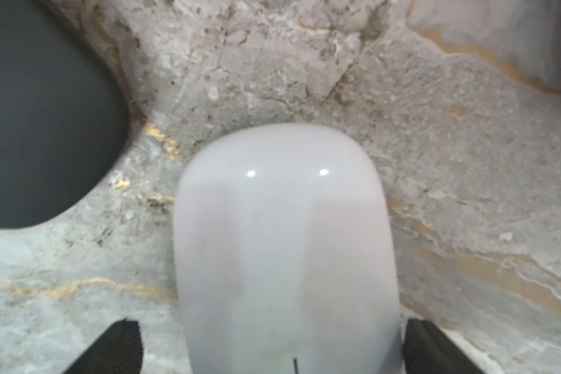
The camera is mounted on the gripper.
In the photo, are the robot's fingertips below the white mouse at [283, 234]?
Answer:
Yes.
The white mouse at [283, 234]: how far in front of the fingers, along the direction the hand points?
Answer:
About 0.8 centimeters, forward only.
